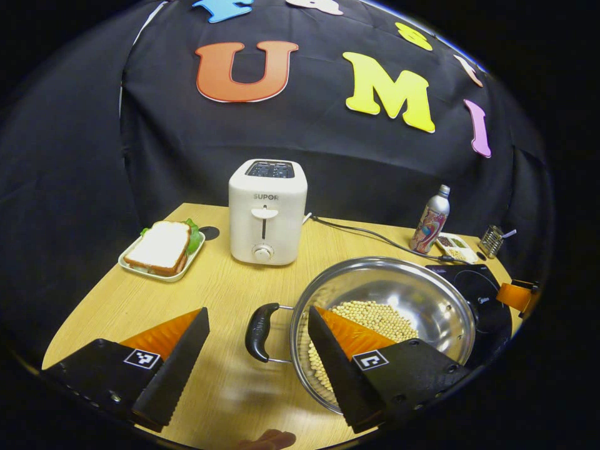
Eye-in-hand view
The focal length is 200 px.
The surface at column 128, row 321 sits 6 inches from the camera.
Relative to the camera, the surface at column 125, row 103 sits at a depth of 13 inches.
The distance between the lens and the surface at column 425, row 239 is 16 inches.
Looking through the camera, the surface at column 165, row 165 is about 19 inches away.
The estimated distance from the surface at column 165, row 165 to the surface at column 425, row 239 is 30 inches.
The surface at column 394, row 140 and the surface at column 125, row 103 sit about 34 inches from each other.
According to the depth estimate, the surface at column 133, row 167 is 17 inches from the camera.
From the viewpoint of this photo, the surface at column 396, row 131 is 21 inches away.
